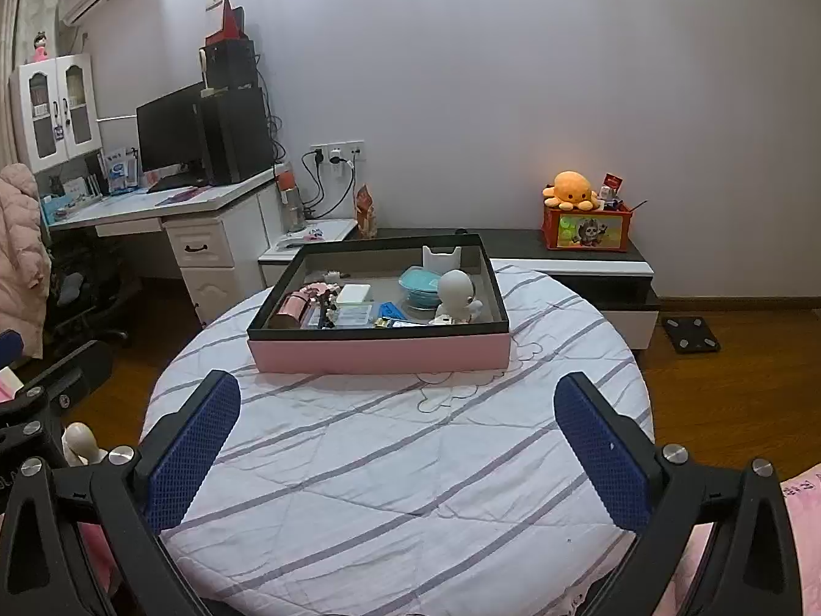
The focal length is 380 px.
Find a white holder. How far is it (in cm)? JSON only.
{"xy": [440, 257], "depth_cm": 51.7}
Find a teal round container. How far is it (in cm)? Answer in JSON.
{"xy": [417, 287], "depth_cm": 47.8}
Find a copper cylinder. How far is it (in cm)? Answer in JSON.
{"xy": [289, 310], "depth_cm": 44.0}
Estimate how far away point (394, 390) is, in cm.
36.9
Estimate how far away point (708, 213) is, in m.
1.247
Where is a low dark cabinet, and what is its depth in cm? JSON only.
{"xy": [583, 272], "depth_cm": 114.9}
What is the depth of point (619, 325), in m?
1.181
